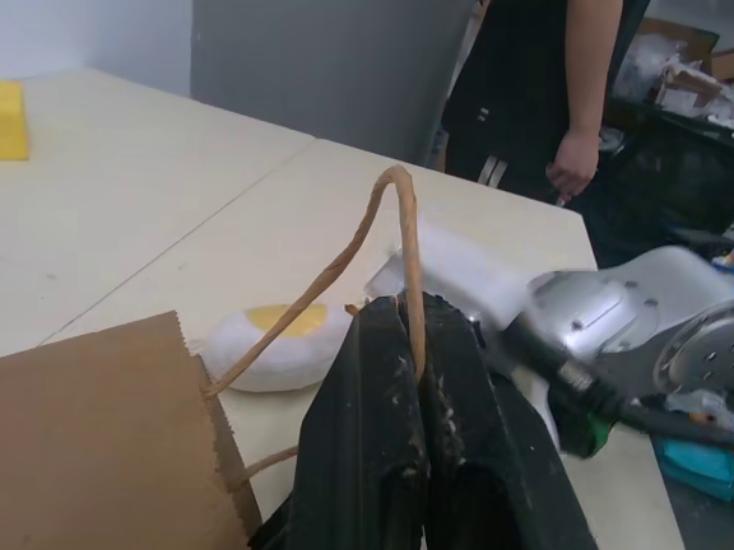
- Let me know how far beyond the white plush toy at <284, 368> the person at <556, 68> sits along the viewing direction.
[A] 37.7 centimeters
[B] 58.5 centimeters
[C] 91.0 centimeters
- [B]
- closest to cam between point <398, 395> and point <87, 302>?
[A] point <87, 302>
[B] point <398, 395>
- [B]
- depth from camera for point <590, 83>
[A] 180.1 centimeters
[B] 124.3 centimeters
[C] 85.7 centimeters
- [C]
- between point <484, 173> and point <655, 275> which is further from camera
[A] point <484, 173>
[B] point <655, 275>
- [A]
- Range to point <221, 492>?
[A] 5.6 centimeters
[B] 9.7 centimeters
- [B]
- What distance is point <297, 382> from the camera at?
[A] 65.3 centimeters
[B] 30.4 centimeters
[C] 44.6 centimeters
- [B]
